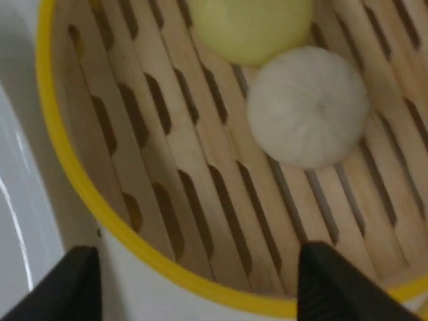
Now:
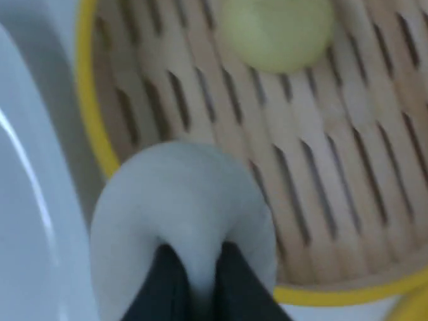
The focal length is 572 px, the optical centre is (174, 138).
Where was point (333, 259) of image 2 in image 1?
hidden
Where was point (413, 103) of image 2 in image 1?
[416, 87]
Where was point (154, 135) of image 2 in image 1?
[133, 141]
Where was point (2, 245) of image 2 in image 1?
out of view
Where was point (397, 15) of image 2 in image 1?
out of view
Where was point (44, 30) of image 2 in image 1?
[22, 44]
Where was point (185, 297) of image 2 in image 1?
on the gripper
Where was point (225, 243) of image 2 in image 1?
on the gripper
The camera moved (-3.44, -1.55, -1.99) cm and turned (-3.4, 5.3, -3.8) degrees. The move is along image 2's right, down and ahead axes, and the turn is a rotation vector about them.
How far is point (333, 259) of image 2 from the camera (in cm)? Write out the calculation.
Match in image 1: hidden, so can't triangulate
Depth by eye ≈ 30.0 cm
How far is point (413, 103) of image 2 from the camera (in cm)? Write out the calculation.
Match in image 1: (416, 87)
Lens distortion: small
Corrected for the turn = (416, 87) rotated by (3.4, -5.3, 3.8) degrees = (361, 69)
Disparity in x = 361 - 413 = -52 px
Pixels from centre = 361 - 174 = 187 px
Depth = (focal length * move right - pixels from centre * move ahead) / disparity = (572 * (-3.44) - 187 * (-1.99)) / (-52) = (-1967.68 - (-372.13)) / (-52) = -1595.55 / (-52) = 30.7 cm
